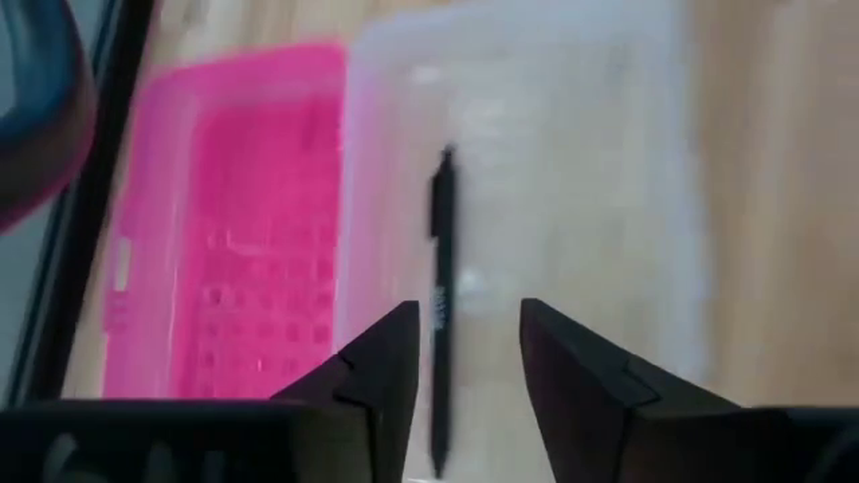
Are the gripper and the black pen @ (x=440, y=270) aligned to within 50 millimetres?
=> yes
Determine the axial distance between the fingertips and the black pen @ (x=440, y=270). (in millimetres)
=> Along the tool axis, the black pen @ (x=440, y=270) sits beyond the tool tip by 86 millimetres.
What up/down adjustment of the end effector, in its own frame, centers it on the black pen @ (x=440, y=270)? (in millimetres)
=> The TCP, moving up or down in the gripper frame to center on the black pen @ (x=440, y=270), needs to go 23 millimetres down.
